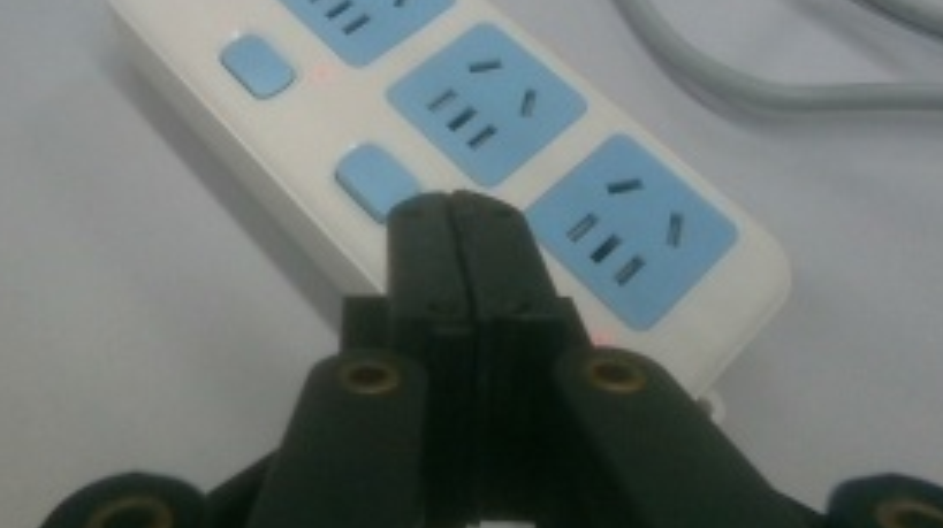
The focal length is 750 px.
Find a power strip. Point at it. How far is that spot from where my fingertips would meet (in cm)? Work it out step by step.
Where the fingertips would meet: at (440, 261), depth ~ 11.2 cm
Power strip: at (343, 70), depth ~ 17.3 cm
Ahead = object depth - fingertip depth = 17.3 - 11.2 = 6.1 cm
Right of the fingertips ~ -1.7 cm
Down from the fingertips ~ -3.9 cm
Total distance = sqrt(ahead**2 + right**2 + down**2) = sqrt(6.1**2 + (-1.7)**2 + (-3.9)**2) = 7.4 cm
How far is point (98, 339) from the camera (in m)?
0.17
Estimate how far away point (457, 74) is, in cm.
17.3
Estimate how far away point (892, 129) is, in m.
0.20
